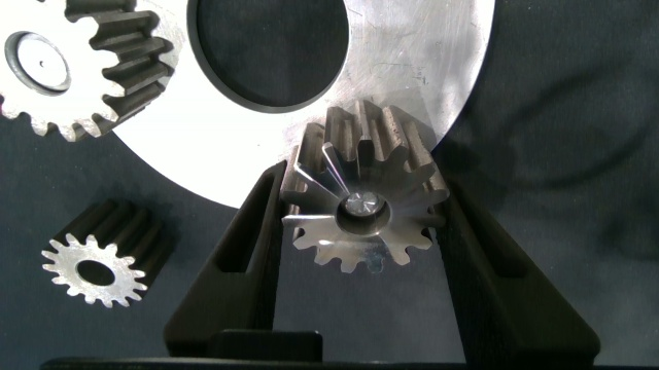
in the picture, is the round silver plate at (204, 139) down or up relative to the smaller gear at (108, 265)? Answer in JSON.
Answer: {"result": "up"}
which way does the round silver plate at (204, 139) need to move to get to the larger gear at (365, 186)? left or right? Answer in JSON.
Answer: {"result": "right"}
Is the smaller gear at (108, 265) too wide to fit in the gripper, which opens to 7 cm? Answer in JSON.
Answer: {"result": false}
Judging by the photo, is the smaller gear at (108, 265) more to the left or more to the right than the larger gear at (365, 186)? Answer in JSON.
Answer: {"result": "left"}
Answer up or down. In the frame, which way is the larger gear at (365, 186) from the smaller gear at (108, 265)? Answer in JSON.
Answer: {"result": "up"}
